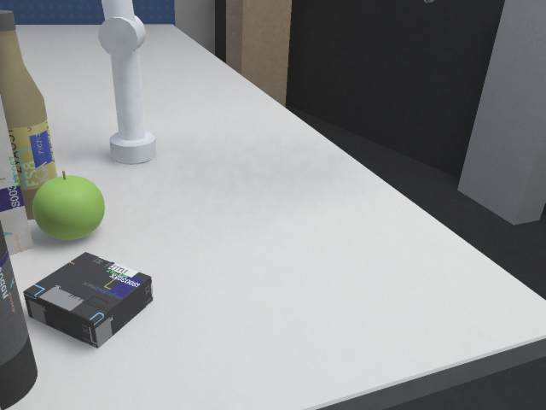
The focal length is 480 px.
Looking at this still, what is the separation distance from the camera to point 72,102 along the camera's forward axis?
3.297ft

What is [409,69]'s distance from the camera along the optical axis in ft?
8.905

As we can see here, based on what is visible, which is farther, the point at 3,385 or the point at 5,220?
the point at 5,220

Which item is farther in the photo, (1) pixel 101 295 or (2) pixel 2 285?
(1) pixel 101 295

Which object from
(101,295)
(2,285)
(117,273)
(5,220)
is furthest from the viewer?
(5,220)

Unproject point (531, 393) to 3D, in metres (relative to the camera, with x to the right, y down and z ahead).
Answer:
(0.716, 0.520, 1.332)

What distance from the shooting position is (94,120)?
36.06 inches

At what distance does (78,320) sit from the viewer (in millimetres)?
397

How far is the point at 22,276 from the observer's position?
0.484m

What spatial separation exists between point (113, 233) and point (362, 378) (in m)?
0.329

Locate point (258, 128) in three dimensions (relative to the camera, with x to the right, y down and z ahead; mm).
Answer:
(-28, -145, 918)

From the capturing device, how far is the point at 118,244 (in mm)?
543

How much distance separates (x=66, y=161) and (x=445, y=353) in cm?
59.7

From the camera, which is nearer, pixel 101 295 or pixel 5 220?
pixel 101 295

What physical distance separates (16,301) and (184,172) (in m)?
0.409

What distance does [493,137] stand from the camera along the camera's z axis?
7.270 feet

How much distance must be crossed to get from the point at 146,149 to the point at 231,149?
0.480ft

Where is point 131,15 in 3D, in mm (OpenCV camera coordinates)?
(-194, -260, 662)

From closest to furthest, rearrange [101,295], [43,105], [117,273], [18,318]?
1. [18,318]
2. [101,295]
3. [117,273]
4. [43,105]

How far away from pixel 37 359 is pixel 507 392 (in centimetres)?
131.9

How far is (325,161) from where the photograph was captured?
791 millimetres

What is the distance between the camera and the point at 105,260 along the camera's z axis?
0.464 metres

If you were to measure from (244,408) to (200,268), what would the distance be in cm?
18.3
